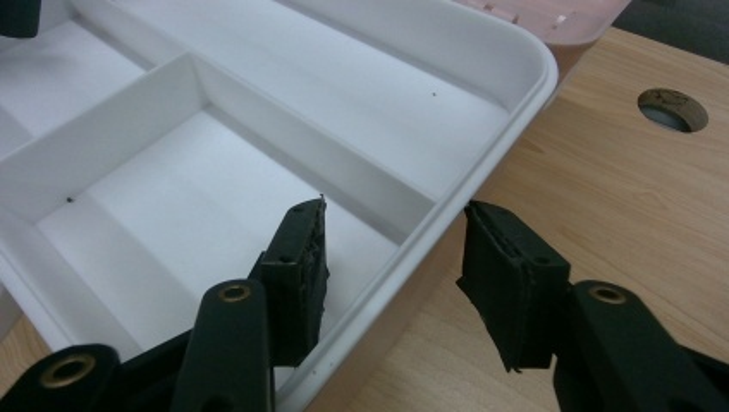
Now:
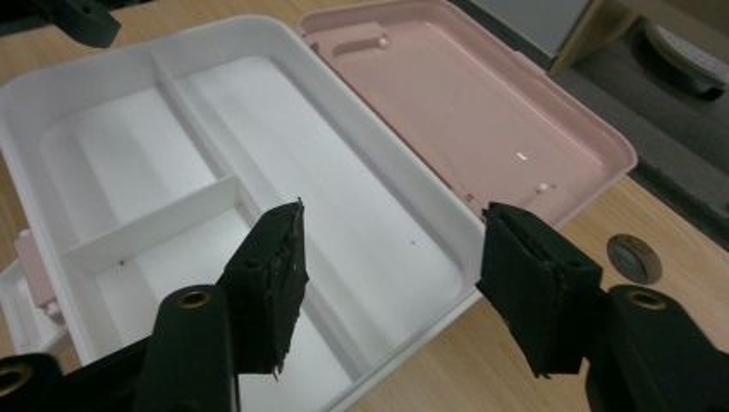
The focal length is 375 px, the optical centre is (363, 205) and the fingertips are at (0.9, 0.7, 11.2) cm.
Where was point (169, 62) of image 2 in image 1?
out of view
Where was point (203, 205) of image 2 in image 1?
[151, 107]
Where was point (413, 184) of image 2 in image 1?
[418, 31]
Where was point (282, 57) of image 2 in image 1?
out of view
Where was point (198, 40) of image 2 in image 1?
out of view
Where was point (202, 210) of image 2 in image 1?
[153, 116]
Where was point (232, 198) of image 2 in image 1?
[195, 95]
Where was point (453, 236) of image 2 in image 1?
[482, 73]
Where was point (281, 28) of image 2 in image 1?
out of view
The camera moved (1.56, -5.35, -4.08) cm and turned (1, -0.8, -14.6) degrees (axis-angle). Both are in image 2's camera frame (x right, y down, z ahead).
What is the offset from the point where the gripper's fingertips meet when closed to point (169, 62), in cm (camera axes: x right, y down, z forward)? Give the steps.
Match in image 1: out of view, so can't triangulate
Depth ≈ 22.5 cm
Right of the camera ≈ -11.8 cm
Down from the camera ≈ -8.7 cm
From the fingertips = (right, down, depth) - fingertips = (-11.8, -8.7, 22.5) - (0.9, 0.7, 11.2) = (-12.7, -9.4, 11.3) cm
Would closing now pinch that exact spot? no
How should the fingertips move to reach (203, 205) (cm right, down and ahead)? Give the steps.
Match in image 1: (151, 107)
Lens distortion: small
With the camera's turn undone = (151, 107) rotated by (-1, 0.8, 14.6) degrees = (189, 66)
Parallax in y = 66 - 205 = -139 px
Pixels from centre = 66 - 205 = -139 px
Depth = (focal length · move down - pixels from centre · move ahead) / parallax = (375 · (-5.35) - (-139) · (-4.08)) / (-139) = (-2006.25 - 567.12) / (-139) = -2573.37 / (-139) = 18.5 cm
Right of the camera = (x - centre x) · depth / focal length = (203 - 363) · 18.5 / 375 = -7.9 cm
Down from the camera = (y - centre y) · depth / focal length = (205 - 205) · 18.5 / 375 = 0.0 cm
From the fingertips = (right, down, depth) - fingertips = (-7.9, 0.0, 18.5) - (0.9, 0.7, 11.2) = (-8.8, -0.7, 7.3) cm
Would closing now pinch that exact spot? no
